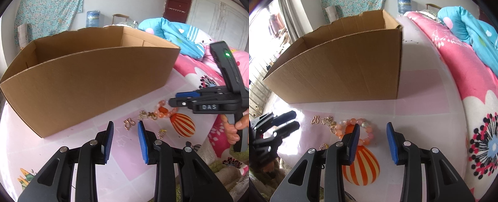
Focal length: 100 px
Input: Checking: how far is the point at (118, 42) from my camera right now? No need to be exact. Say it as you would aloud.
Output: Three hundred four millimetres.
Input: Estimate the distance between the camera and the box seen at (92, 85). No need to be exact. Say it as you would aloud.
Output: One hundred nine millimetres.
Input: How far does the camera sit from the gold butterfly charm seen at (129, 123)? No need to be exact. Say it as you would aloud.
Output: One hundred sixty-one millimetres.
